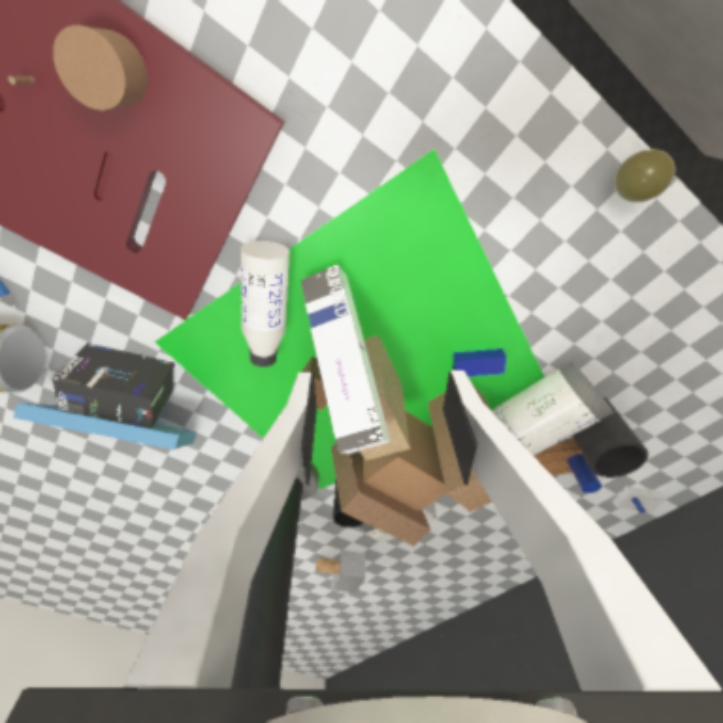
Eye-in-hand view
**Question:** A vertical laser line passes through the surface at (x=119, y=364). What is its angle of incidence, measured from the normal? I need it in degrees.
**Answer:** Approximately 90°

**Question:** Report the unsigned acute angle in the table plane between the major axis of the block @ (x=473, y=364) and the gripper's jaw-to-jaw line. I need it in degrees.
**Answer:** Approximately 6°

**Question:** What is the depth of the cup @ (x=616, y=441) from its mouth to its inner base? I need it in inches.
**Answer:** Approximately 2.9 inches

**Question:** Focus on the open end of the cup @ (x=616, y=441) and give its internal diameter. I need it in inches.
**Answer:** Approximately 2.0 inches

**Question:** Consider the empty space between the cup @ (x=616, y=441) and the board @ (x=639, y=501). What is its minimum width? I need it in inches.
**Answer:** Approximately 6.2 inches

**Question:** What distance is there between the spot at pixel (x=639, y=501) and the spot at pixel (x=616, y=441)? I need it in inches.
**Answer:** Approximately 9.3 inches

